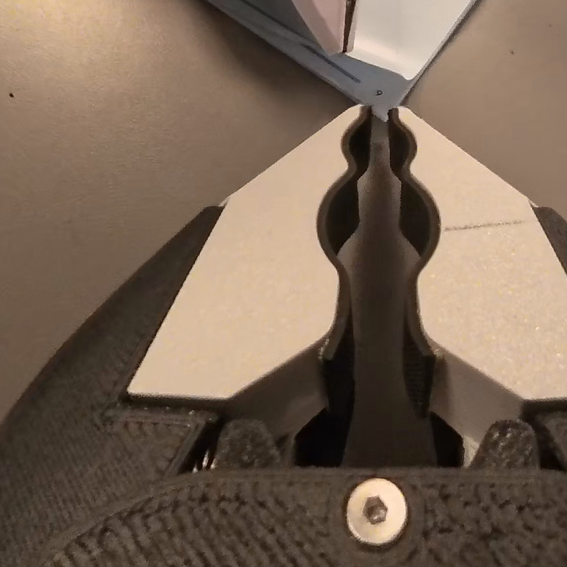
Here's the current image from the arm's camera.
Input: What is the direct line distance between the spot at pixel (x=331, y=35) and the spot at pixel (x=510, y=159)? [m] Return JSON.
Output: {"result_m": 0.069}
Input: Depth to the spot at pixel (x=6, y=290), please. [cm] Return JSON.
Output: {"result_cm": 15.2}
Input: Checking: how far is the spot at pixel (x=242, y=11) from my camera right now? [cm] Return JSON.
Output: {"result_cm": 15.6}
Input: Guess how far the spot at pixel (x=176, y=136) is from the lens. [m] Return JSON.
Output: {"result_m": 0.154}
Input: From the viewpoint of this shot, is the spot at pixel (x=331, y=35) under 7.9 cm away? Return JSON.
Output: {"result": false}
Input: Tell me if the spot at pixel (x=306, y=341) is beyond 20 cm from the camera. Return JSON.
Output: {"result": false}
